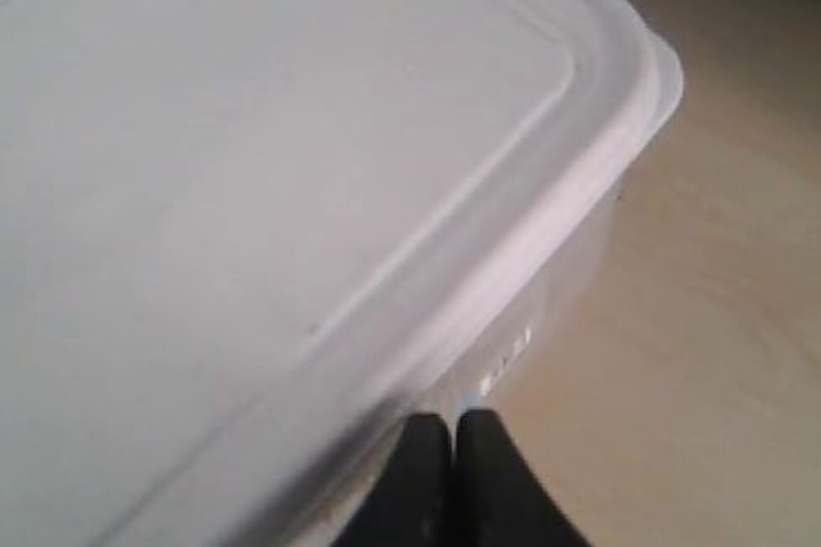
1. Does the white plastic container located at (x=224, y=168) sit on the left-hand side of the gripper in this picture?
Yes
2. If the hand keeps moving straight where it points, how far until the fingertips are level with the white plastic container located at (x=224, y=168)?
Roughly 0.041 meters
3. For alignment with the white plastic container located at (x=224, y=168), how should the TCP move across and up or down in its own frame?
Left by 0.039 meters; up by 0.034 meters
